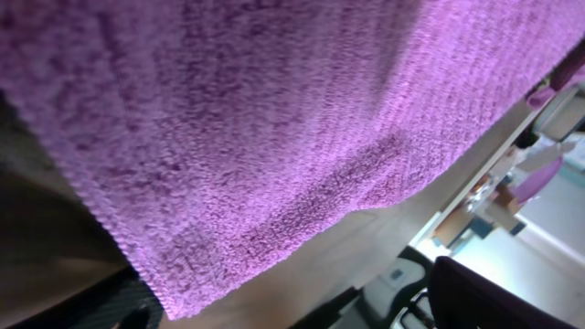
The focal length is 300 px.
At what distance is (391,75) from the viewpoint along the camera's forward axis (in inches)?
4.48

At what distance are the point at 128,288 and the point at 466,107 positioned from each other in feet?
0.553

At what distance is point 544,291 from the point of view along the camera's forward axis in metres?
2.597

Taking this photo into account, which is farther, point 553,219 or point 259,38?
point 553,219

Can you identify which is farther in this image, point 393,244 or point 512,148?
point 512,148

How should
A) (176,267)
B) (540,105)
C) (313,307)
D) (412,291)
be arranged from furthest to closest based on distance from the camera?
1. (412,291)
2. (540,105)
3. (313,307)
4. (176,267)

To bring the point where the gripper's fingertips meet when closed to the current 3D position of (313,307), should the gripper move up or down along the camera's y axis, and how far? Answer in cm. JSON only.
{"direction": "down", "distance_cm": 16.4}

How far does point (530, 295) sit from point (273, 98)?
3523 mm

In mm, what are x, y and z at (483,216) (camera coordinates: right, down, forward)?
(1010, 271, 1570)

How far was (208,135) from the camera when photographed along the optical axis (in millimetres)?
74

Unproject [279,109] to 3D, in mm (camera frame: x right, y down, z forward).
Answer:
(-4, -16, 85)

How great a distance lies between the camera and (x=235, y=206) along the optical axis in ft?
0.322

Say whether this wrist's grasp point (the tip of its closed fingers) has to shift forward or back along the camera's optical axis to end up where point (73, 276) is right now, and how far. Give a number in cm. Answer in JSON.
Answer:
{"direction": "back", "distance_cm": 1.9}

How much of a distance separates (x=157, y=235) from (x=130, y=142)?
32 millimetres

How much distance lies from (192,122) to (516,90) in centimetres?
17.8

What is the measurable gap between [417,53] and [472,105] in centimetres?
6.4

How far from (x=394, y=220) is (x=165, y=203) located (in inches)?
14.31

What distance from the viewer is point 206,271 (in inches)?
4.09

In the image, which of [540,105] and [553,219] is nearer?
[540,105]

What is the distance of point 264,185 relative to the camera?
0.101m

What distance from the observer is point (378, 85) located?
0.112m

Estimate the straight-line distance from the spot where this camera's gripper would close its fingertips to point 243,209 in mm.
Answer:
26

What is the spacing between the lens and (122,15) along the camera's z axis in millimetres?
46

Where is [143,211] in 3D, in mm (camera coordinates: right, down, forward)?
(-37, 11, 73)

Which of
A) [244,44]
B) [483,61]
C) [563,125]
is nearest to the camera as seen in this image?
[244,44]

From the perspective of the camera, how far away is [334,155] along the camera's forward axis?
12.2cm

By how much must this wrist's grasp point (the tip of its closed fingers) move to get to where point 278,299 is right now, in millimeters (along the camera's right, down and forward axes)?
(-12, 76, 147)
